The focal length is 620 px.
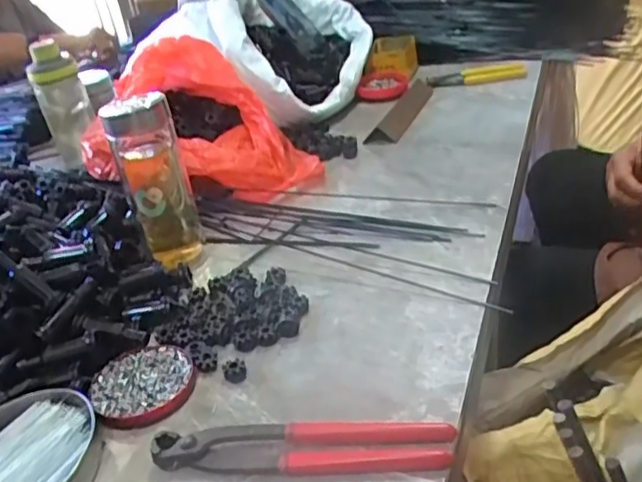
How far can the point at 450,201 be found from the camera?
26.63 inches

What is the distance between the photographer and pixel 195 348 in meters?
0.51

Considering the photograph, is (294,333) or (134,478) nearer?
(134,478)

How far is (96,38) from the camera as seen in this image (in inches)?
57.02

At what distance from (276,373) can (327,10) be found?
82.1cm

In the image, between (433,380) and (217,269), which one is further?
(217,269)

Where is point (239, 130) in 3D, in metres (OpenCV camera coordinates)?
(-0.109, -0.147, 0.821)

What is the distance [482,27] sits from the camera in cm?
106.8

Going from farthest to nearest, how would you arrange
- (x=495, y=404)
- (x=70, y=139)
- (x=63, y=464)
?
(x=70, y=139) → (x=495, y=404) → (x=63, y=464)

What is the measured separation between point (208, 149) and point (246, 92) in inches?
5.88

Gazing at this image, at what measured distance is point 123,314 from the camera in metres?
0.55

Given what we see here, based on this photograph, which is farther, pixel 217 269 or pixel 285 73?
pixel 285 73

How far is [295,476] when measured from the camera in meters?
0.40

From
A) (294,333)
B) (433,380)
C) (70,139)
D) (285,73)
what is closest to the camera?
(433,380)

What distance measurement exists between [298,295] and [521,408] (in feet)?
0.92

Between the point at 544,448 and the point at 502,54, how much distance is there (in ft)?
2.33

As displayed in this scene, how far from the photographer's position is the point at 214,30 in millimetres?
941

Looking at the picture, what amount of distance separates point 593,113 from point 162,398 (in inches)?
76.55

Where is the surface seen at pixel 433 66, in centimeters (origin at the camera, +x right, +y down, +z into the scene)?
(19.8, -30.7, 108.4)

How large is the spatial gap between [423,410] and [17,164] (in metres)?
0.67

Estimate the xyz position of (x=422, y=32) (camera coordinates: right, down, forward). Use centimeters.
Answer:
(18.9, -38.7, 114.1)

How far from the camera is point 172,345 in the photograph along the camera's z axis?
0.52m

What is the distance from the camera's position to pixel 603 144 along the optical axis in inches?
87.62
